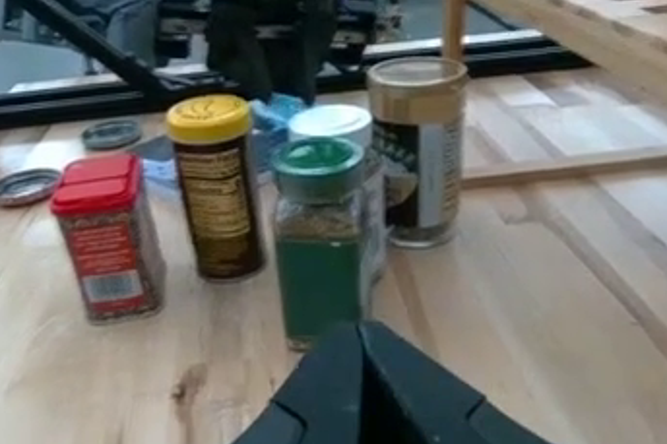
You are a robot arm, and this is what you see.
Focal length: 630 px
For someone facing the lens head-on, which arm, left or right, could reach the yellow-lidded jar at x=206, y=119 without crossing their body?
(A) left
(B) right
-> B
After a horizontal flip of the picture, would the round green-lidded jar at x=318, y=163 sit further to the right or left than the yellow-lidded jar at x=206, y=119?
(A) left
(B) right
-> A
